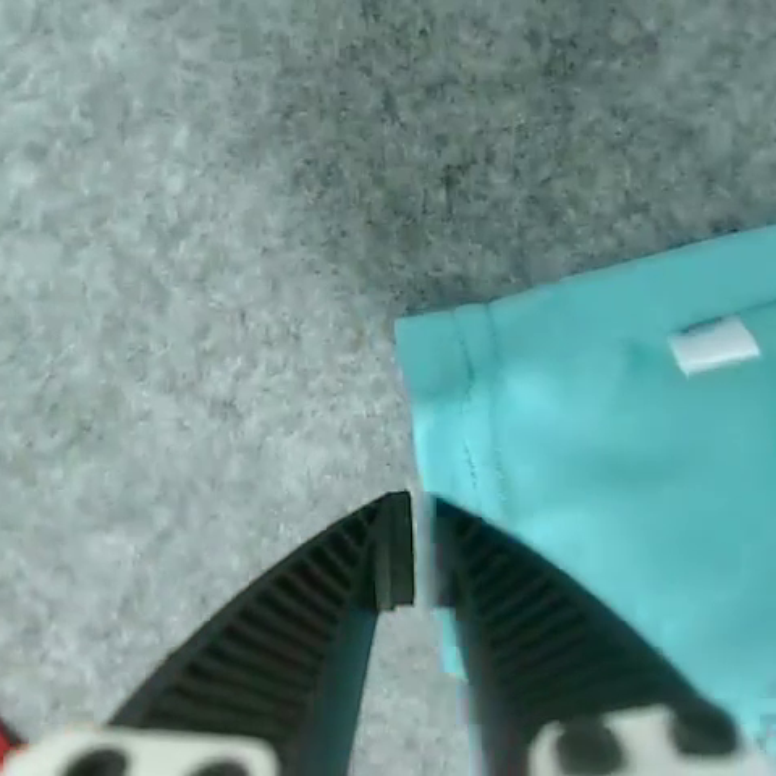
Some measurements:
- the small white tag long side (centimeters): 1.5
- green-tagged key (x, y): No green-tagged key in view.
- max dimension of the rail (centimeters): Not in the image.
